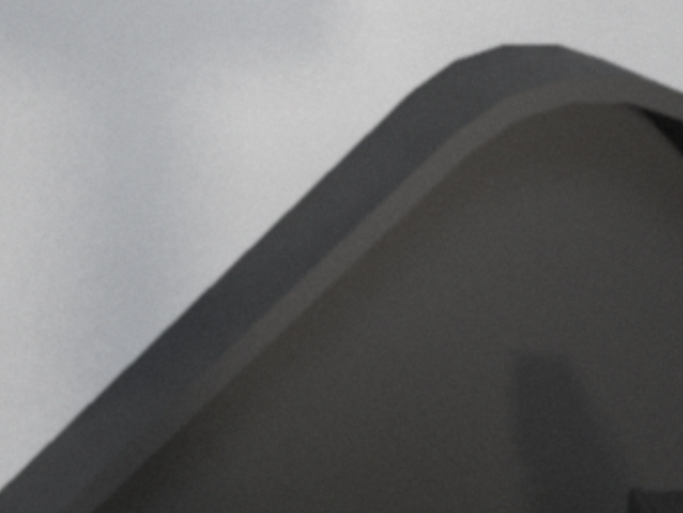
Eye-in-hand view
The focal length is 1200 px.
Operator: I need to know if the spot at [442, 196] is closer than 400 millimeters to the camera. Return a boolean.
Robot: true
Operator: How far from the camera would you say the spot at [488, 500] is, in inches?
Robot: Roughly 8.7 inches.
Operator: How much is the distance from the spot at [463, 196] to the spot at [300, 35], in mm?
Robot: Straight line: 39 millimeters.
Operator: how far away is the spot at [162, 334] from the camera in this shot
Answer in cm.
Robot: It's about 20.8 centimeters away.
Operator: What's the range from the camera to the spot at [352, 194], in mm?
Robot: It's 179 millimeters away.
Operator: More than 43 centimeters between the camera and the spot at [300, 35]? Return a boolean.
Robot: false
